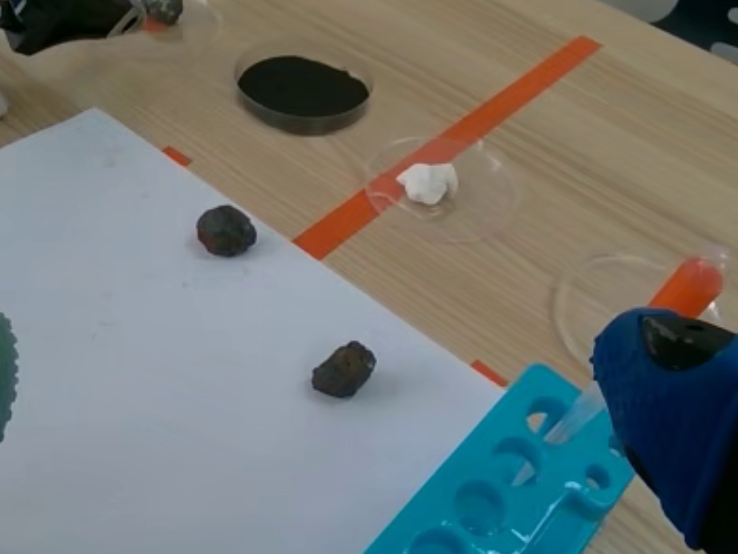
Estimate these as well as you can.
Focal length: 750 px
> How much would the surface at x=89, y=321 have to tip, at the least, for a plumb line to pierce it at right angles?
0 degrees.
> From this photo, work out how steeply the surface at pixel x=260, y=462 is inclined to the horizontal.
0 degrees.
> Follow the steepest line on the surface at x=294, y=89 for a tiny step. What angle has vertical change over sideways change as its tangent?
3 degrees.
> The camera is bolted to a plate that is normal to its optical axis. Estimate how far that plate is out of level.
42 degrees.
